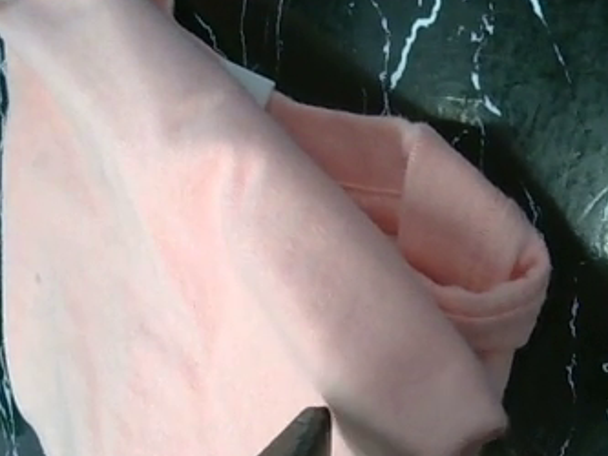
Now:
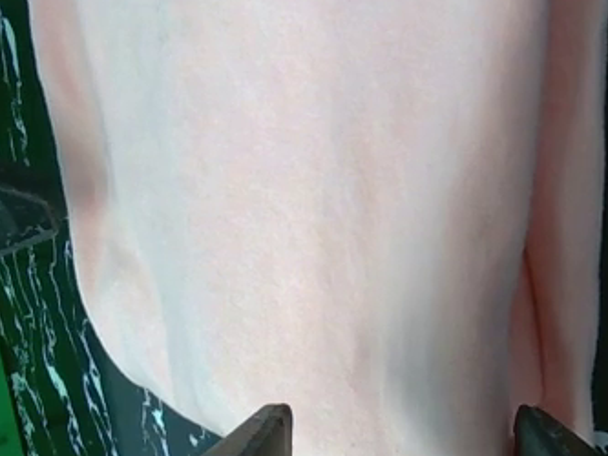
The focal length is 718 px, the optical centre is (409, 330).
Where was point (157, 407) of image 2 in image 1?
hidden
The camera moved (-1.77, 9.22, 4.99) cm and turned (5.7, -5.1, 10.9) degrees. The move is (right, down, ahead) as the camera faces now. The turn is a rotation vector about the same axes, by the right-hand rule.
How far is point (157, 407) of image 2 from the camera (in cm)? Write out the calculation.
Same point in image 1: hidden, so can't triangulate
Depth: about 33.4 cm
